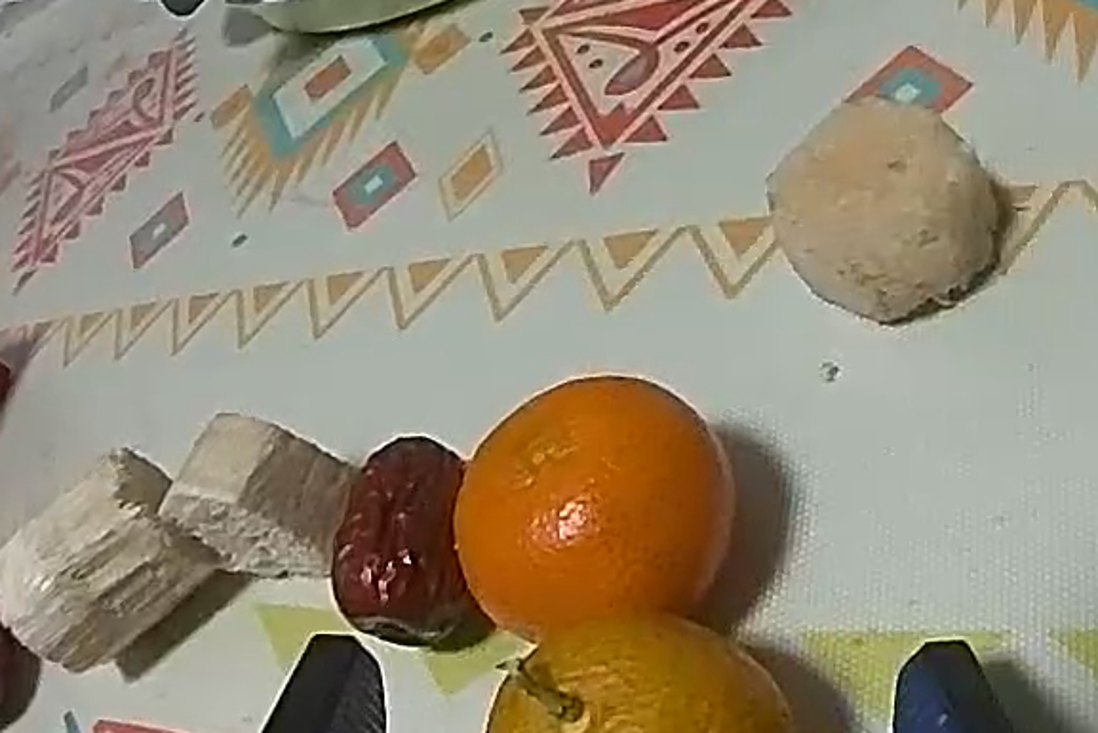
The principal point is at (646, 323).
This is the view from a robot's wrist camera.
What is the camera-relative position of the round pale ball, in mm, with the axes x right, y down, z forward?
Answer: (34, -20, 151)
